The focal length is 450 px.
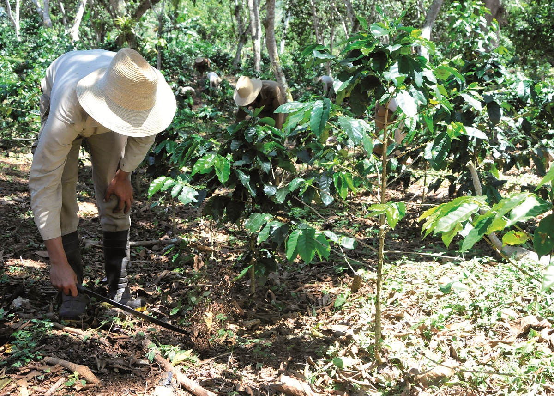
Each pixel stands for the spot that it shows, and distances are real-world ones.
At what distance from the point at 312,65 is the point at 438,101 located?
2.08 feet

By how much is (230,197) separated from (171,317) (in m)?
0.89

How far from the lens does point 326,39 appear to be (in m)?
34.1

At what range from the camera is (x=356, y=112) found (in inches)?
83.8

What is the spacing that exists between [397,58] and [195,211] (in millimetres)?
3815

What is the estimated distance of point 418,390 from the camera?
2246mm

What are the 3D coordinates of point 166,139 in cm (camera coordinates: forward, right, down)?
(405, -100, -52)

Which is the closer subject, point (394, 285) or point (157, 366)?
point (157, 366)

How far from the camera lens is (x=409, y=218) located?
5000 millimetres

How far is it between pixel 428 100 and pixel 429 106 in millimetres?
111

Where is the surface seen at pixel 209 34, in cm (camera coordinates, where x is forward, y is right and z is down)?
(2977, -447, -1080)

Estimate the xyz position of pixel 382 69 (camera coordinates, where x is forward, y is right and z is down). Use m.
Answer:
(1.95, 0.46, -0.56)

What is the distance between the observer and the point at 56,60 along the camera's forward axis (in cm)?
276

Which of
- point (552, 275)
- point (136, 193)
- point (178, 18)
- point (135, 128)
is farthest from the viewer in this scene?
point (178, 18)

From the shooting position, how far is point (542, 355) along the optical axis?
7.78ft

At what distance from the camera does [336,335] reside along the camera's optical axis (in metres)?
2.79

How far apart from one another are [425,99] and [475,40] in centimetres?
303

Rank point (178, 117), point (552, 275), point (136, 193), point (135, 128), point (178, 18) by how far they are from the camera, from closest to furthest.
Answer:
point (552, 275)
point (135, 128)
point (178, 117)
point (136, 193)
point (178, 18)

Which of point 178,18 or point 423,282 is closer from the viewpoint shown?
point 423,282

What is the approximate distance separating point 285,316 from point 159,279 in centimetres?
108

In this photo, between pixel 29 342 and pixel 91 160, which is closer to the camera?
pixel 29 342

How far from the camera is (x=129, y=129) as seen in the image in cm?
226

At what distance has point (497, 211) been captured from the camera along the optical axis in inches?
52.2
